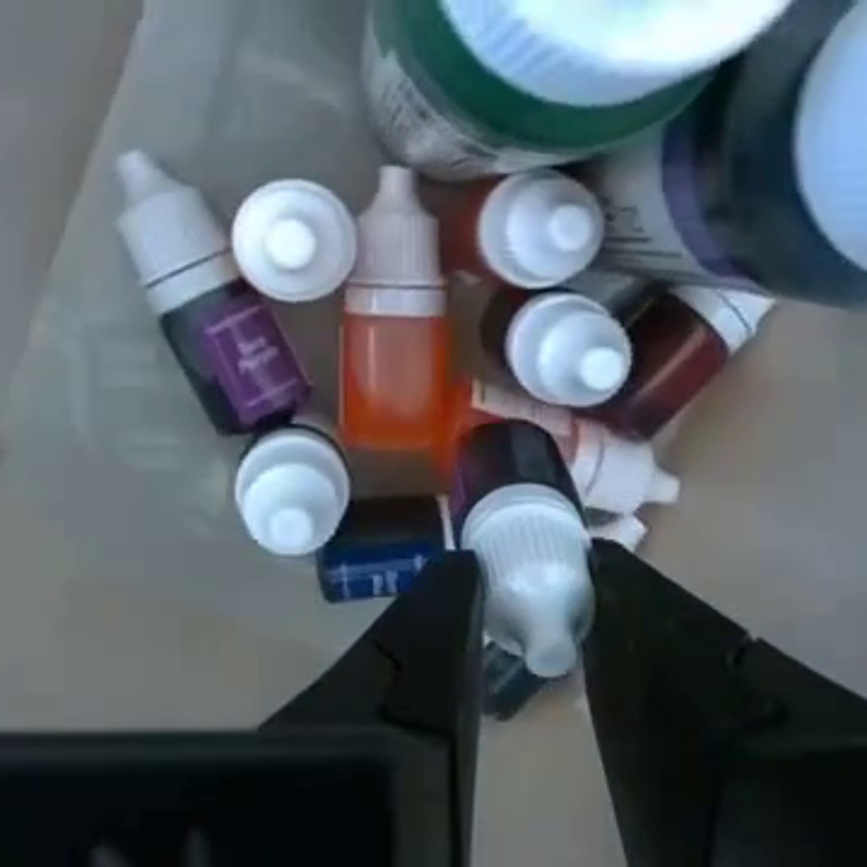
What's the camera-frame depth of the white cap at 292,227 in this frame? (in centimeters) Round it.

11

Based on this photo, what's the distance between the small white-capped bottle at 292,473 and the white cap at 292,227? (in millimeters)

36

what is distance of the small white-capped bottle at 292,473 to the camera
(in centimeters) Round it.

12

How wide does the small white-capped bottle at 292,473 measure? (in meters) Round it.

0.02

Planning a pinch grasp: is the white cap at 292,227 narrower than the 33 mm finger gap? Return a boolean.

True

